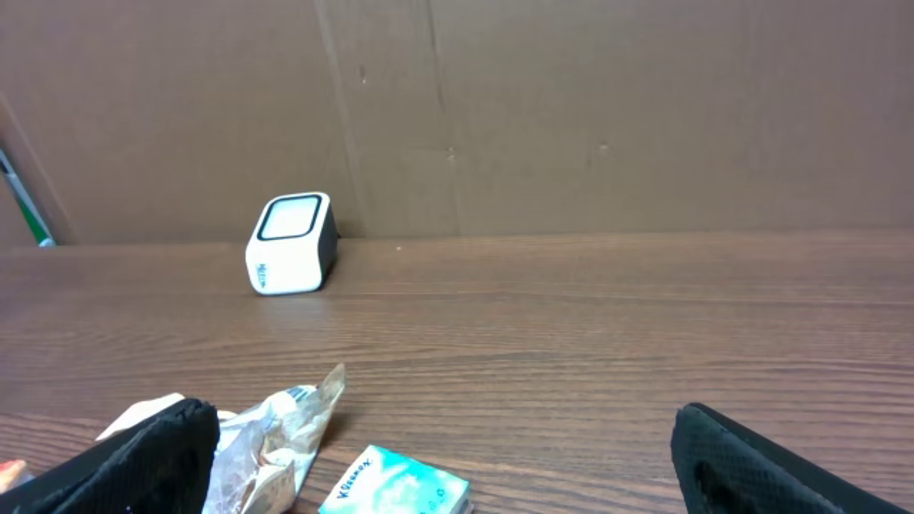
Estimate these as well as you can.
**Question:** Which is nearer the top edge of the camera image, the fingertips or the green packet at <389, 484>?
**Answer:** the fingertips

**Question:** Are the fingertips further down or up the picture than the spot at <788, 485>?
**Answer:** up

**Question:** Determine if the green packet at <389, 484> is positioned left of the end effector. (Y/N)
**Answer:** Y

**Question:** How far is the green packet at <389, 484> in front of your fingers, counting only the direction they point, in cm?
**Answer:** 11.4

